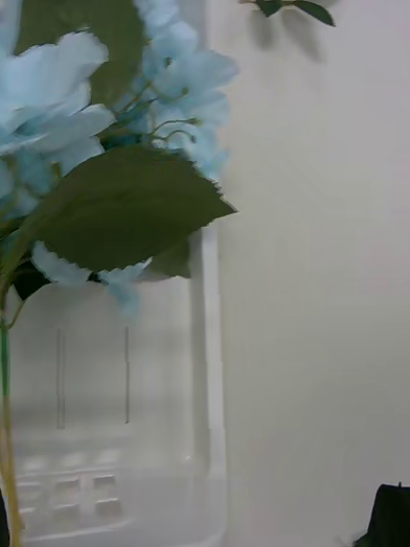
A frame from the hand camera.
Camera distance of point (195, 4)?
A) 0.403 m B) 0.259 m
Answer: A) 0.403 m
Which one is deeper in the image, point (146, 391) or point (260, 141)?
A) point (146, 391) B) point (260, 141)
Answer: B) point (260, 141)
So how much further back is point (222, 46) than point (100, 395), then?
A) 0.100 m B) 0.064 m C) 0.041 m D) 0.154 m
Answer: A) 0.100 m
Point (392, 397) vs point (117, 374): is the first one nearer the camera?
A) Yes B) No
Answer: B) No
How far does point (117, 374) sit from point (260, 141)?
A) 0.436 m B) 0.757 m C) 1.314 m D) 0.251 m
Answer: D) 0.251 m
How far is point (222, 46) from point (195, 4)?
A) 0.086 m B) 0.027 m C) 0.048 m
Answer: C) 0.048 m
